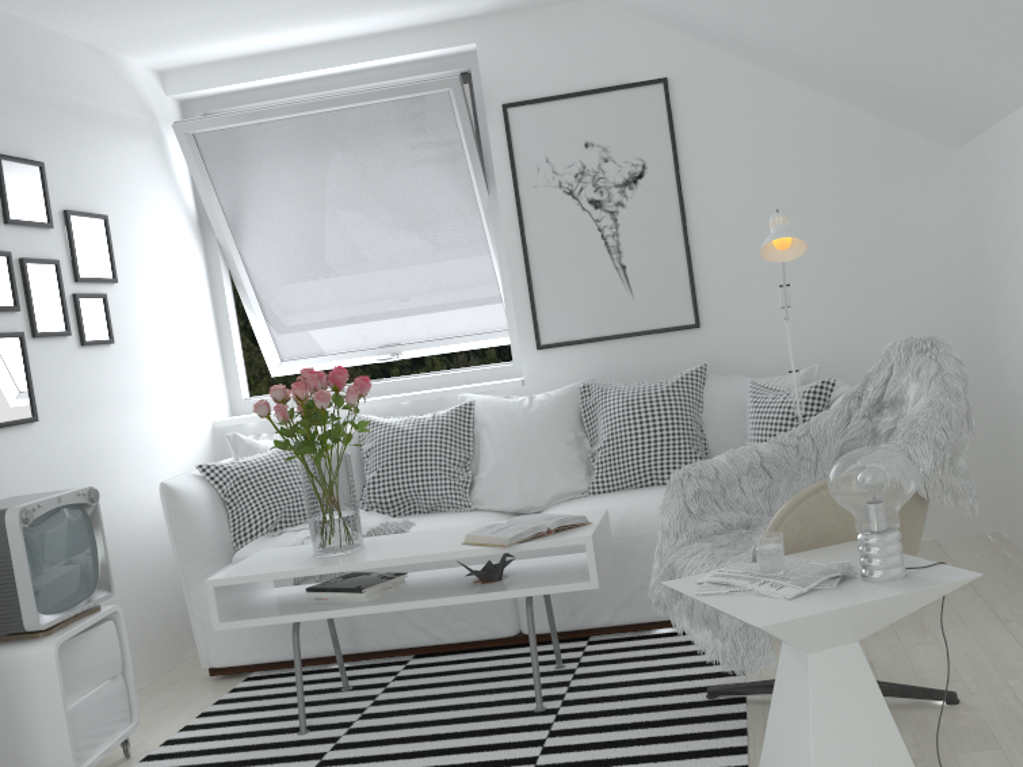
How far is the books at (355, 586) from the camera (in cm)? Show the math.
Opposite edges: (307, 586), (402, 584)
Actual size ≈ 30.5 cm
Size in the image = √((402 − 307)² + (586 − 584)²) = 95 px
Focal length ≈ 1200 px
Depth = focal length × actual size / size in the image = 1200 × 30.5 / 95 = 385.3 cm
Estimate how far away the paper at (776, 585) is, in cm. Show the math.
Opposite edges: (699, 586), (854, 571)
Actual size ≈ 34.3 cm
Size in the image = √((854 − 699)² + (586 − 571)²) = 156 px
Depth = focal length × actual size / size in the image = 1200 × 34.3 / 156 = 263.8 cm
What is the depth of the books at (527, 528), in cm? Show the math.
Opposite edges: (466, 544), (581, 515)
Actual size ≈ 36.4 cm
Size in the image = √((581 − 466)² + (544 − 515)²) = 119 px
Depth = focal length × actual size / size in the image = 1200 × 36.4 / 119 = 367.1 cm
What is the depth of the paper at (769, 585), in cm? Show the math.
Opposite edges: (698, 584), (853, 573)
Actual size ≈ 34.1 cm
Size in the image = √((853 − 698)² + (584 − 573)²) = 155 px
Depth = focal length × actual size / size in the image = 1200 × 34.1 / 155 = 264.0 cm
